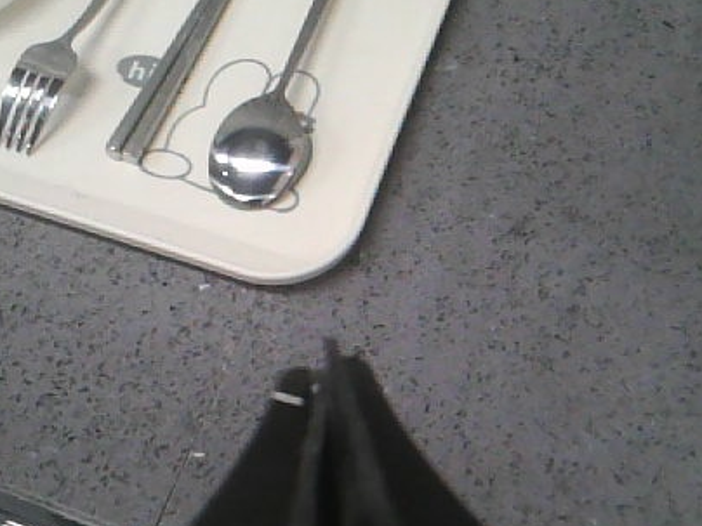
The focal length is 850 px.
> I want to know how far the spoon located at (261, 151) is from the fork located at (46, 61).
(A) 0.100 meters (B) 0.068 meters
(A)
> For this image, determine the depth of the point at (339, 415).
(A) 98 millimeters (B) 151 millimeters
(A)
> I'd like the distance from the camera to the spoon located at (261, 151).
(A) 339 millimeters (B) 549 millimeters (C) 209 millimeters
(A)
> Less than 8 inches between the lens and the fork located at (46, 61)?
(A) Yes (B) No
(B)
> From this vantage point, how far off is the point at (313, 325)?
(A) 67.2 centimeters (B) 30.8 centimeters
(B)
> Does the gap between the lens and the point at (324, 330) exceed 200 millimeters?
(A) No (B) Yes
(B)
